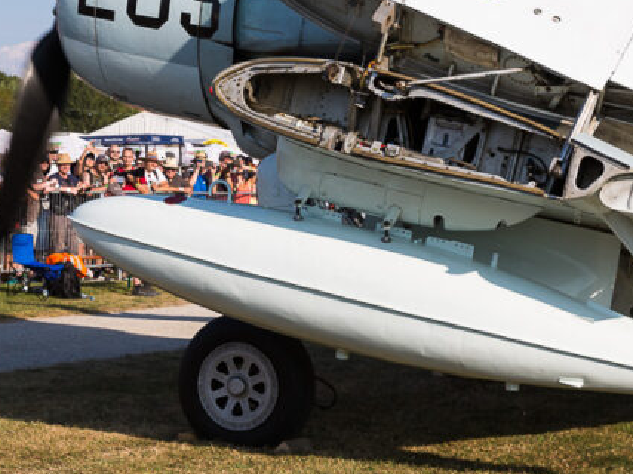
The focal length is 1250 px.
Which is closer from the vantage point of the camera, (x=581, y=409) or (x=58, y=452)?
(x=58, y=452)

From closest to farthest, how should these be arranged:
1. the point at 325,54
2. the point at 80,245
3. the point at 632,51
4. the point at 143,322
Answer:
the point at 632,51 < the point at 325,54 < the point at 143,322 < the point at 80,245

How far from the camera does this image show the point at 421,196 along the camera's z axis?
723 cm

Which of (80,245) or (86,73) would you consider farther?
(80,245)

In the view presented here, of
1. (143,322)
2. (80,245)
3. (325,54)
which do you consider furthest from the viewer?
(80,245)

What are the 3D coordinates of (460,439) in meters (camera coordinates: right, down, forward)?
(0.89, 1.26, 7.95)

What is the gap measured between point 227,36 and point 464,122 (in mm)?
1794

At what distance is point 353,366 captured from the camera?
1055cm

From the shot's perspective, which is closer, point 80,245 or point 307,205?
point 307,205

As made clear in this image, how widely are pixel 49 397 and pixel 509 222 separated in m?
3.53

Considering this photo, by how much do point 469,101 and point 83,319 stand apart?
7.17 metres

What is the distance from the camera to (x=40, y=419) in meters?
7.97

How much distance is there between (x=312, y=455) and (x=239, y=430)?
1.50ft

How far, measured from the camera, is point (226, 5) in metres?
8.07

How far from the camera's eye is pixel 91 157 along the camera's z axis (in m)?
18.3

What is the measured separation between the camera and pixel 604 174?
6.63 meters

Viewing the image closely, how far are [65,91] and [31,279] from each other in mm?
6931

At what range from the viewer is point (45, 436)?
296 inches

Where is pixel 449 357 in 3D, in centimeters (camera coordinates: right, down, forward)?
(70, 64, 675)

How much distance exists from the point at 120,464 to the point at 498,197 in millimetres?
2582

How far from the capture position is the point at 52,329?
12139 mm

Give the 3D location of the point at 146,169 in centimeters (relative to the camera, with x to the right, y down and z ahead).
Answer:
(-265, -105, 1923)

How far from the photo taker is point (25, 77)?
879 centimetres
